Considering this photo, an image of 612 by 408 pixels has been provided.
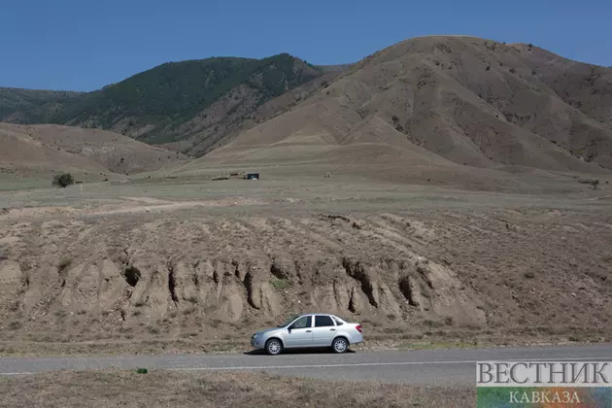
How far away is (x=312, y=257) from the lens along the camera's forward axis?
93.1 feet

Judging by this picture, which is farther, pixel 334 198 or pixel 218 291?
pixel 334 198

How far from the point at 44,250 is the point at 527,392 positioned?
22560 mm

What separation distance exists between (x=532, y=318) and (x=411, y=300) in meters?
4.46

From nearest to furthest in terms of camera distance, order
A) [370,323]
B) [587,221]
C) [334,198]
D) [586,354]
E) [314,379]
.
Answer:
[314,379] → [586,354] → [370,323] → [587,221] → [334,198]

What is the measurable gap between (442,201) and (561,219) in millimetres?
11110

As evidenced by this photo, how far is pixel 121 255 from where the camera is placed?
28391mm

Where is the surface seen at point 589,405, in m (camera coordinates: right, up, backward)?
(4.39, -3.13, -10.89)

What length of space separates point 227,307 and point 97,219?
12.5 m

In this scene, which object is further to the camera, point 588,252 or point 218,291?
point 588,252

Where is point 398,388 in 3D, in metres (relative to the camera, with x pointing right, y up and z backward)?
(1.70, -3.37, -12.85)

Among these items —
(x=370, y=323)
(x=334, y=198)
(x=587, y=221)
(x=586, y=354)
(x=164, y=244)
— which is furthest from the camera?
(x=334, y=198)

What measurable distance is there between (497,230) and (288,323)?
1709cm

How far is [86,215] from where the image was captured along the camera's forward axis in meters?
39.1

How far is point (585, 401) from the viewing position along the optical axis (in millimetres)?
11055

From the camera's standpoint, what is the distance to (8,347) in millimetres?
21016

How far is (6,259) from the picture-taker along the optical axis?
90.5ft

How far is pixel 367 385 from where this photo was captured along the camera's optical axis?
13.3 meters

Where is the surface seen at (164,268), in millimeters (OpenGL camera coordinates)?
(-5491, -2510, -27266)

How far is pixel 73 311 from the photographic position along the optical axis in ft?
82.0

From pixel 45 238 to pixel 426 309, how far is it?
16367mm

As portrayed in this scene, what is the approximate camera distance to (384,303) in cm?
2620
